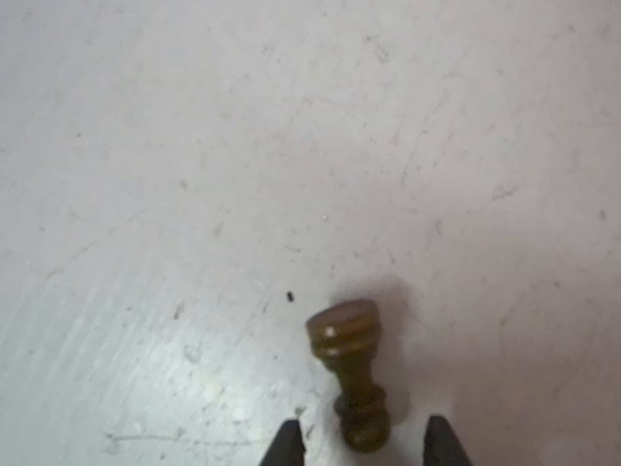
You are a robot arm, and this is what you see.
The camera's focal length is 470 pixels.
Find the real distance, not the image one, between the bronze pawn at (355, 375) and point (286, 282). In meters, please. 0.027 m
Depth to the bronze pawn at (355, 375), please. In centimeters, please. 10.4 cm
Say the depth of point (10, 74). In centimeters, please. 14.6 cm
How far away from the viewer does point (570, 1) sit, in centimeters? 9.5 cm
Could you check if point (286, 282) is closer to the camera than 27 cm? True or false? true
